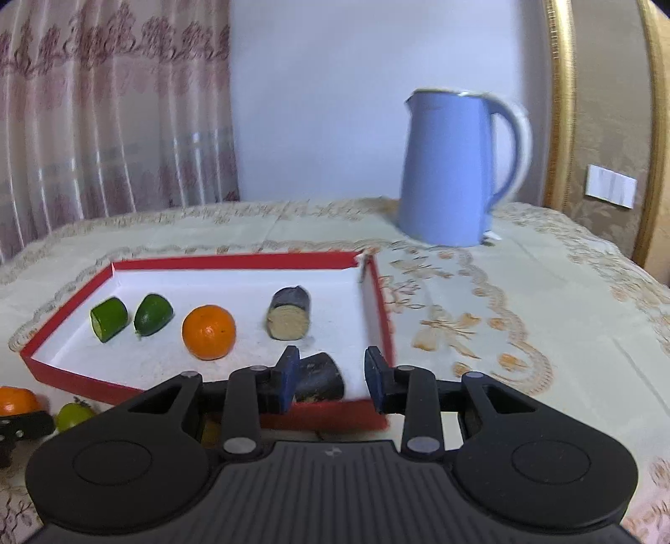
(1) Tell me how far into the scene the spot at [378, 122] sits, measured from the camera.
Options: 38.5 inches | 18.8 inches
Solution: 38.5 inches
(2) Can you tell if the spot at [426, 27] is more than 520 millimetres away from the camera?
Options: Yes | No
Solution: Yes
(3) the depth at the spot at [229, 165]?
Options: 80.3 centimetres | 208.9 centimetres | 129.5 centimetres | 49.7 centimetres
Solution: 129.5 centimetres
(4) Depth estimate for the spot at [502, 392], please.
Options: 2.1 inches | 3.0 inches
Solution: 3.0 inches
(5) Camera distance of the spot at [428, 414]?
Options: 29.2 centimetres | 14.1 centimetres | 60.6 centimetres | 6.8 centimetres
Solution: 6.8 centimetres
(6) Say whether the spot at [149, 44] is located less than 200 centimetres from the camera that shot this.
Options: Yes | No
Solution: Yes
